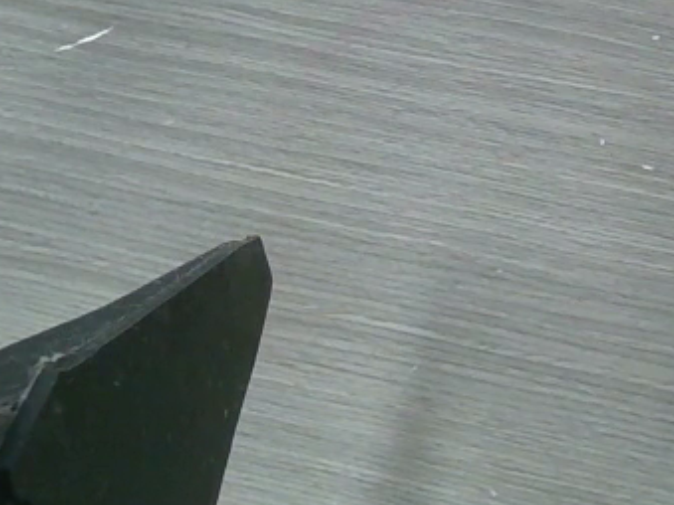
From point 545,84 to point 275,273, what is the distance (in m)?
0.138

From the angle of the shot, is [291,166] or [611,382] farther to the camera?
[291,166]

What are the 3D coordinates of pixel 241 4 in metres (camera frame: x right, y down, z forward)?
(-0.043, -0.113, 0.401)

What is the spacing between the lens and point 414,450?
31.9 cm

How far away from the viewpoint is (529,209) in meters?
0.341

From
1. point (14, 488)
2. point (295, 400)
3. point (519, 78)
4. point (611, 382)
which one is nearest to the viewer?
point (14, 488)

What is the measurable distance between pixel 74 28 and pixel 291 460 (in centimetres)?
22.2

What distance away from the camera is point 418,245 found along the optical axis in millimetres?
345

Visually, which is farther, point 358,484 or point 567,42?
point 567,42

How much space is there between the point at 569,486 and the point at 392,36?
0.669 ft

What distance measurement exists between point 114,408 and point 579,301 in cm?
24.9

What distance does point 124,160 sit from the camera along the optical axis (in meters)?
0.384

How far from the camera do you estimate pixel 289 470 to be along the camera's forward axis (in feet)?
1.070

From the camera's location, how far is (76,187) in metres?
0.384

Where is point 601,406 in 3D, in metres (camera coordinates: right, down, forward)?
(0.097, 0.057, 0.310)

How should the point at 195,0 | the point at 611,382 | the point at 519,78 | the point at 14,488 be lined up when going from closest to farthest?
the point at 14,488 → the point at 611,382 → the point at 519,78 → the point at 195,0

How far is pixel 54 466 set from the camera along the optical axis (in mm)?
93

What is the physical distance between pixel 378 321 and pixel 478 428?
0.056 meters

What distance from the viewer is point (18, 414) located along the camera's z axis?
3.41 inches

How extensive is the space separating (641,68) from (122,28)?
0.769ft

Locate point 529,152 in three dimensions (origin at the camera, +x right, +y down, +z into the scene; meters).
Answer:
(0.080, -0.041, 0.349)

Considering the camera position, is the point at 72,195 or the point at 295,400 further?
the point at 72,195

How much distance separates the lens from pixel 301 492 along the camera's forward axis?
32.3 centimetres
